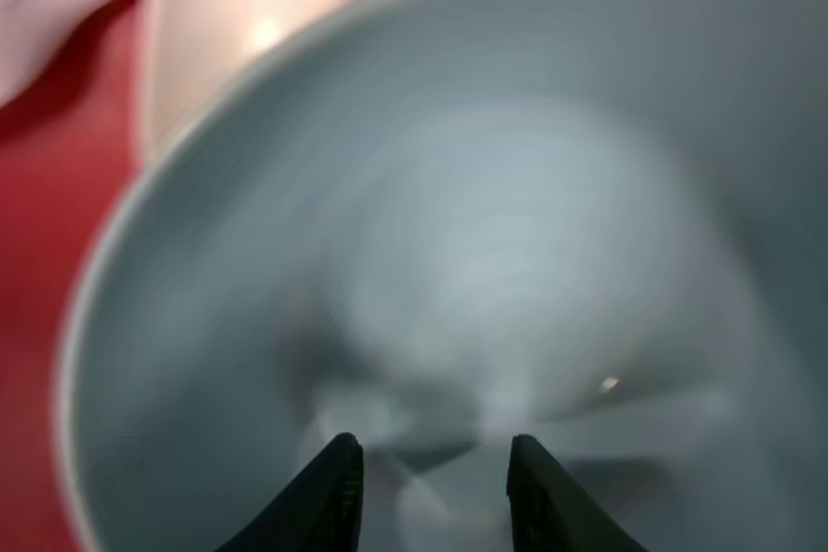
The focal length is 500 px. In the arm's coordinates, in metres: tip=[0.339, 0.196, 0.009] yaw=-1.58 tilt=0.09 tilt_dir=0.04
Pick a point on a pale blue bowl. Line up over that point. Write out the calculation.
Pale blue bowl: pixel (563, 230)
Spot straight below the gripper: (433, 407)
Offset right in the image ≈ 0.027 m
Offset up in the image ≈ 0.039 m
Image right, in the arm's axes = (cos(yaw), sin(yaw)) = (cos(-1.58), sin(-1.58)) = (-0.009, -1.000)
Image up, in the arm's axes = (-sin(yaw), cos(yaw)) = (1.000, -0.009)
Move = offset right × image right + offset up × image up = 0.027 × (-0.009, -1.000) + 0.039 × (1.000, -0.009) = (0.039, -0.027) m
Goal = tip + move = (0.339, 0.196) + (0.039, -0.027) = (0.378, 0.169) m
Distance to move = √(0.039² + (-0.027)²) = 0.047 m
Lined up before moving (within 0.02 m)? 0.047 ≥ 0.02, so no
